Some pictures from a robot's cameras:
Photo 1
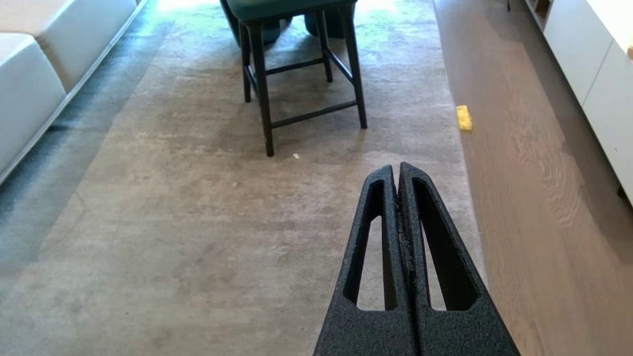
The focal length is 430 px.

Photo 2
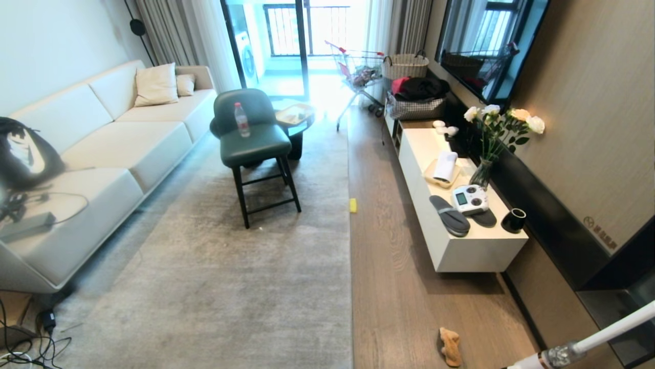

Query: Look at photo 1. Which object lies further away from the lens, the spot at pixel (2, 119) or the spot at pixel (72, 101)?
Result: the spot at pixel (72, 101)
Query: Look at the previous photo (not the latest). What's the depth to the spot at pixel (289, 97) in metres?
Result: 1.92 metres
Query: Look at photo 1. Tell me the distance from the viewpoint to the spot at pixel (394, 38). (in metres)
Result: 2.23 metres
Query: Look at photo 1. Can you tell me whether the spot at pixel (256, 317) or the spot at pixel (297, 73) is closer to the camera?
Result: the spot at pixel (256, 317)
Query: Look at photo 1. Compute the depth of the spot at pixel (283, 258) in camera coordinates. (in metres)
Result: 1.34 metres
